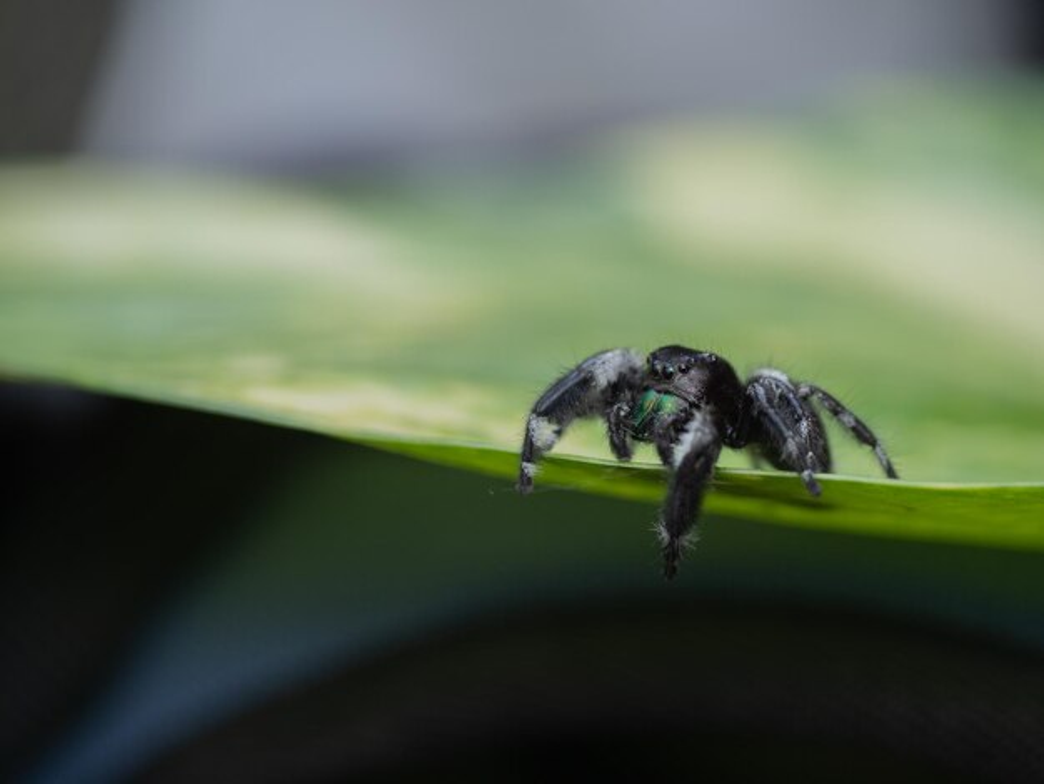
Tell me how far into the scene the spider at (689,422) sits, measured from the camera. Roughly 8.2cm
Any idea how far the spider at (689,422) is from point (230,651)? Roughly 2.1cm
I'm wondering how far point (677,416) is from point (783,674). Roughly 1.1cm
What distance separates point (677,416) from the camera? Roughly 8.2cm
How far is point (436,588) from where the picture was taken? Roughly 8.6cm
